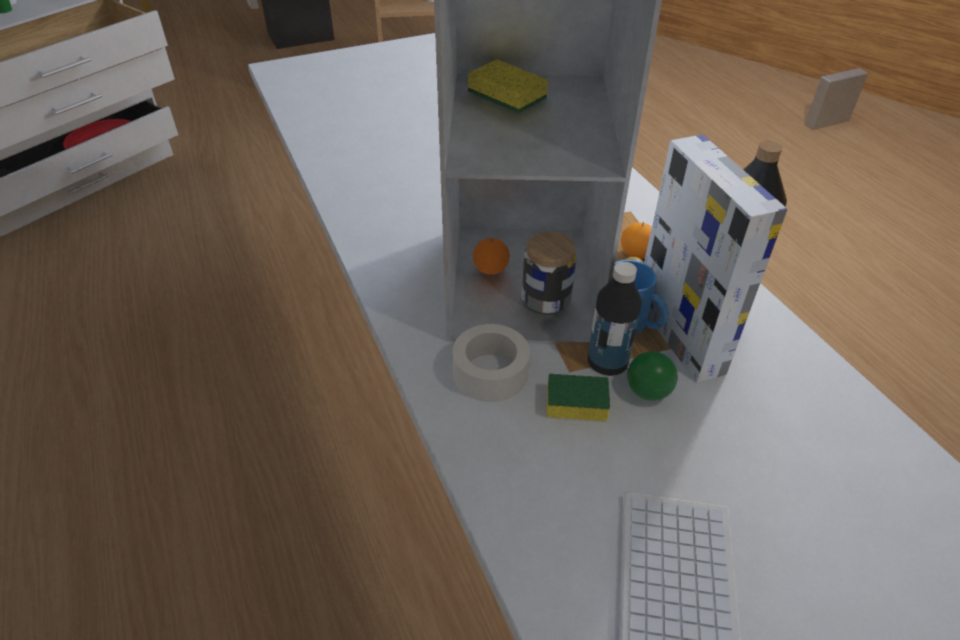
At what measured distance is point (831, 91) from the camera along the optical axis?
2.724m

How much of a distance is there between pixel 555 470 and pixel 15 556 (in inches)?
49.20

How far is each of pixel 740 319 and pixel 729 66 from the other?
104.86 inches

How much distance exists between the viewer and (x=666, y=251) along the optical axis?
105.6 centimetres

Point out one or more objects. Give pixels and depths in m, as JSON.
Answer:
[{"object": "bottle", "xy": [615, 322], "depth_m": 0.992}, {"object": "box", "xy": [708, 253], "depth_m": 0.952}]

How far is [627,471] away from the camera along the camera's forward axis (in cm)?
94.6

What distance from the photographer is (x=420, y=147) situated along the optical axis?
5.073ft

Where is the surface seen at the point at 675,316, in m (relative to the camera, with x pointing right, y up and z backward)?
(0.296, 0.005, -1.073)

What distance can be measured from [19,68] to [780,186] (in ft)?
6.501

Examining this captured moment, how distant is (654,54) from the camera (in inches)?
131.51

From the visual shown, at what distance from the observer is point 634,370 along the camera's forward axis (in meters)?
1.003

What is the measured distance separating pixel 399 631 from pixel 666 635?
2.494 ft

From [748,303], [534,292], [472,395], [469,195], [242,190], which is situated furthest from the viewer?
[242,190]

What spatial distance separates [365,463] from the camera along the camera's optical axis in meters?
1.672

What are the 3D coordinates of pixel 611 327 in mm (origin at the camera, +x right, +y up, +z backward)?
(185, -11, -1000)

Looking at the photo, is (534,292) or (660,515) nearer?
(660,515)

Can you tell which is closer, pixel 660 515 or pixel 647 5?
pixel 647 5

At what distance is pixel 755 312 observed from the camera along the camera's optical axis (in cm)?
117.2
